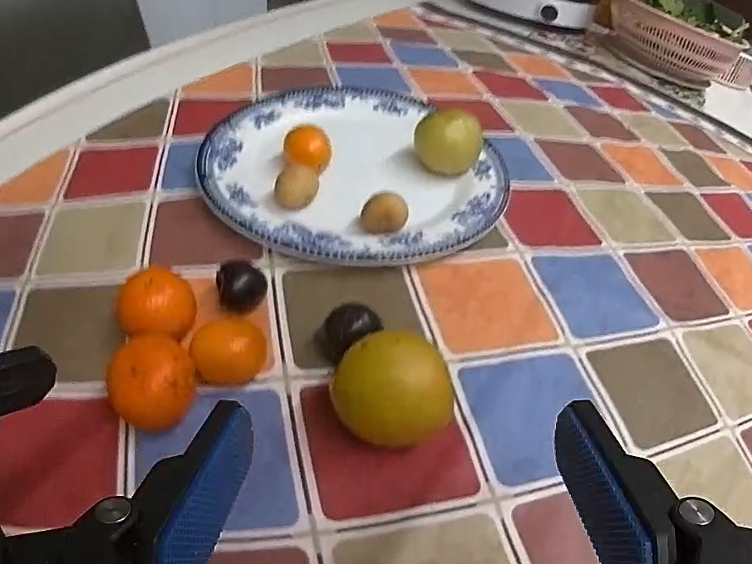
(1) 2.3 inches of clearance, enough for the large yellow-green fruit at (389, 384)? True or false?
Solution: true
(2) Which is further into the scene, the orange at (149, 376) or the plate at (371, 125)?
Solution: the plate
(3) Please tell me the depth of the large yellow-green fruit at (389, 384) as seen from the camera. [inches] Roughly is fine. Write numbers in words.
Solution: seven inches
